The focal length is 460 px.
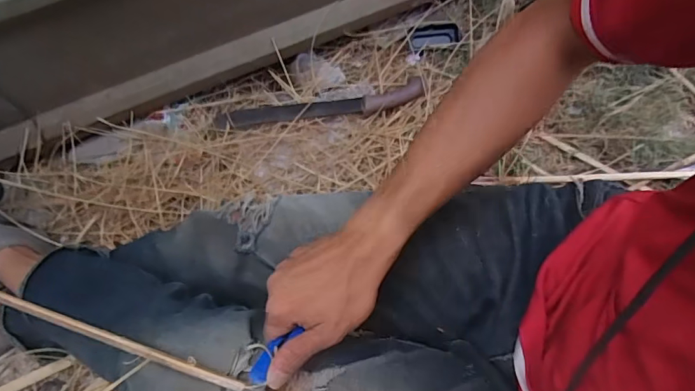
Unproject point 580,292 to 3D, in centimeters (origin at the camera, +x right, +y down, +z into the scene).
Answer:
(19.1, 7.9, 37.2)

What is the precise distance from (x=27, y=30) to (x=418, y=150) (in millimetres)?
627

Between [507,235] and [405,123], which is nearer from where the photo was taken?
[507,235]

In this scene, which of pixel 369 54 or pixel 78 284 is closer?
pixel 78 284

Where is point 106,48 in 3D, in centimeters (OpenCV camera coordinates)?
(-39.6, -24.2, 74.8)

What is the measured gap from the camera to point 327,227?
53.2 cm

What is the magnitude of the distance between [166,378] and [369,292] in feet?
0.648

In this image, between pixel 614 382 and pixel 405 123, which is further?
pixel 405 123

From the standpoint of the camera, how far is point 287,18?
2.786ft

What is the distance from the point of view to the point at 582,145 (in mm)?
812

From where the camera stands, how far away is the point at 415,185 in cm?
38.5

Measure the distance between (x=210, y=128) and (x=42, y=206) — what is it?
12.75 inches

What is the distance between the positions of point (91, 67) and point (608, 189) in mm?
788

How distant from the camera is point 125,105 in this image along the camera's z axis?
32.34 inches

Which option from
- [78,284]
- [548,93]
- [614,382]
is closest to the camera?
[614,382]

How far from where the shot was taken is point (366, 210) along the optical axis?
402mm

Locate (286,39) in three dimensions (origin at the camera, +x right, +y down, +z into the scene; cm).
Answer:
(-11.6, -29.7, 85.9)

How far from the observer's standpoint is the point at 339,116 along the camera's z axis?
0.852 metres

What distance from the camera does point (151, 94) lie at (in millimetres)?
827

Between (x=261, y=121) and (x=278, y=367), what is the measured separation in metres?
0.552

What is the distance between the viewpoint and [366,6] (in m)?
0.888

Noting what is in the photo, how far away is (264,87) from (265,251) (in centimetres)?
47.7

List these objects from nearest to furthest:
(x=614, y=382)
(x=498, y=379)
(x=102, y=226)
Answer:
(x=614, y=382) → (x=498, y=379) → (x=102, y=226)
